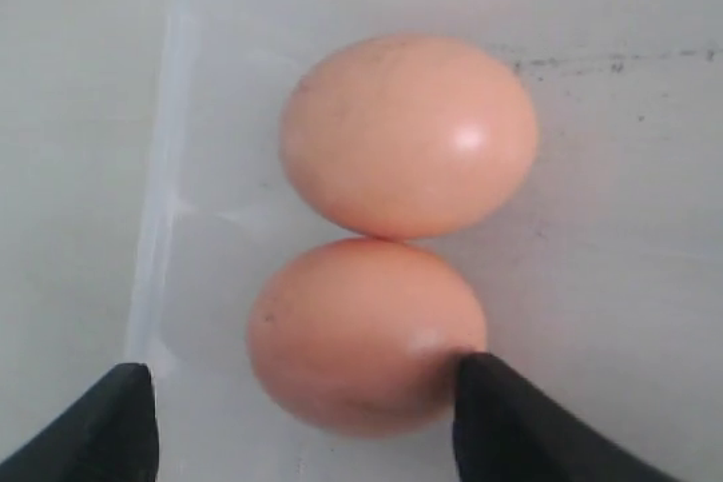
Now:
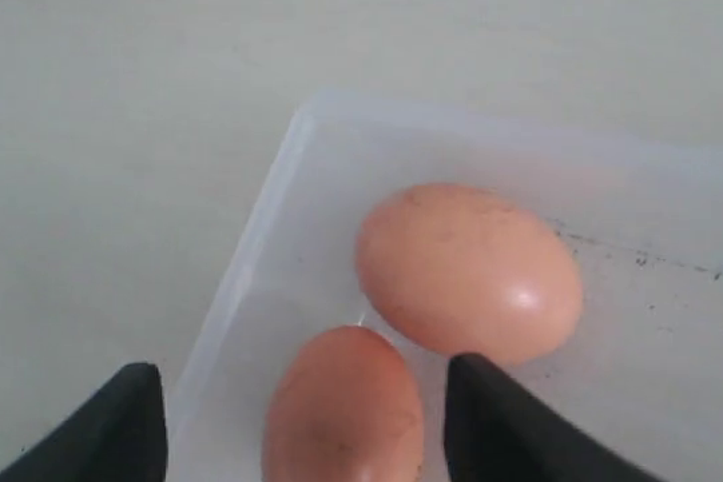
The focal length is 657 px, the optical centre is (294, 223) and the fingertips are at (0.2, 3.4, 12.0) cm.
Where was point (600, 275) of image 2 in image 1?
[573, 98]
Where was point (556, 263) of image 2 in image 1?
[481, 86]
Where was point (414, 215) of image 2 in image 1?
[308, 101]
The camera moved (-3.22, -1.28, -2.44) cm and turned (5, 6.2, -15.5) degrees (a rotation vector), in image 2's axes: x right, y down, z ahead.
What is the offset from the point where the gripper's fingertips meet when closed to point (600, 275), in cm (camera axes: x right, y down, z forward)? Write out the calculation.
Match in image 1: (573, 98)
Lens distortion: small
Without the rotation = (573, 98) rotated by (-5, -6.2, 15.5) degrees = (506, 225)
Shift in x = 506 − 600 = -94 px
Pixels from centre = 506 − 294 = 212 px
Depth = (focal length × move right − pixels from centre × move ahead) ÷ shift = (657 × (-3.22) − 212 × (-2.44)) ÷ (-94) = (-2115.54 − (-517.28)) ÷ (-94) = -1598.26 ÷ (-94) = 17.0 cm
Right of the camera = (x − centre x) × depth ÷ focal length = (600 − 294) × 17.0 ÷ 657 = 7.9 cm
Down from the camera = (y − centre y) × depth ÷ focal length = (275 − 223) × 17.0 ÷ 657 = 1.3 cm
From the fingertips = (right, down, depth) − fingertips = (7.9, 1.3, 17.0) − (0.2, 3.4, 12.0) = (7.7, -2.1, 5.0) cm
If I closed now, would that point be between the fingertips? no
